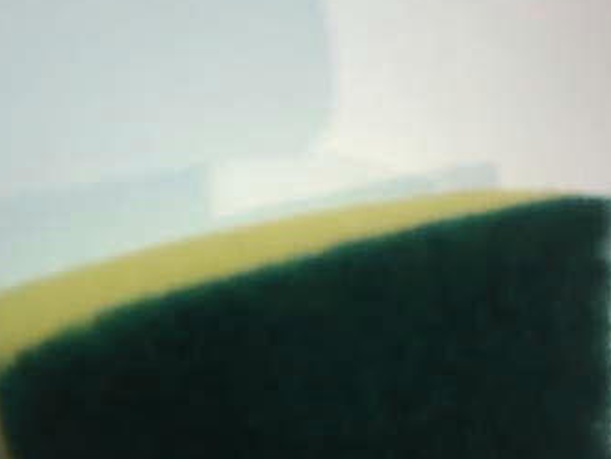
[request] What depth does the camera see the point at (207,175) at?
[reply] 10.7 cm
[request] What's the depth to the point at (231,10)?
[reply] 11.0 cm
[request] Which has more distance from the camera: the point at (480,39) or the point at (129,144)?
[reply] the point at (480,39)
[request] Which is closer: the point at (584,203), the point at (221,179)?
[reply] the point at (221,179)
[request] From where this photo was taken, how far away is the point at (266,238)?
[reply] 11.1 cm
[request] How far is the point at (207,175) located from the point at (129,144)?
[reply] 1.1 cm
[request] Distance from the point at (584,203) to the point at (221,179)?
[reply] 6.3 cm
